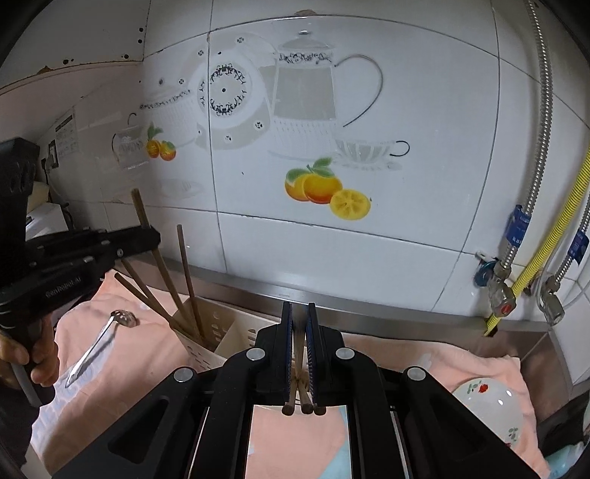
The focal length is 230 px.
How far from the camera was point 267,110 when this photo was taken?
223 mm

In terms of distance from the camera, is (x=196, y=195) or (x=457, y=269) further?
(x=196, y=195)

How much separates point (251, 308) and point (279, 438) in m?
0.208

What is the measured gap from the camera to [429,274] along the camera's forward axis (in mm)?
268

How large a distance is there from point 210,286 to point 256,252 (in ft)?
0.343

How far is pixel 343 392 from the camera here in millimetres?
65

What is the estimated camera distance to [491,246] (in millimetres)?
220

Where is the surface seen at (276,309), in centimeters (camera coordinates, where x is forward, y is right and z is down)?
(33.4, -2.8, 10.4)

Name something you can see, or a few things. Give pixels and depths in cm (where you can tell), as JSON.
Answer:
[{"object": "worktop", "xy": [372, 302], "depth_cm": 31.6}, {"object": "flowered bowl", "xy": [492, 409]}, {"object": "holder", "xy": [228, 330], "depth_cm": 27.1}, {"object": "metal spoon", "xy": [83, 360]}]

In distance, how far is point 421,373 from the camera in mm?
61

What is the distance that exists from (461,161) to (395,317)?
0.224m

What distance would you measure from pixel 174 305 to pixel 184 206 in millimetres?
192

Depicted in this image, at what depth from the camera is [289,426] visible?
0.820ft

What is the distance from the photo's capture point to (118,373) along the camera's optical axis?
0.273m

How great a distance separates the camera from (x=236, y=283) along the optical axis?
348mm

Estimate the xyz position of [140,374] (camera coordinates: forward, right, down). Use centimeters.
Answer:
(28.5, -26.8, 22.9)

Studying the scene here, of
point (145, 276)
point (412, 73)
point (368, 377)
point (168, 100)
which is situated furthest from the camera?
point (145, 276)

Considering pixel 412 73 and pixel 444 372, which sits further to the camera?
pixel 444 372
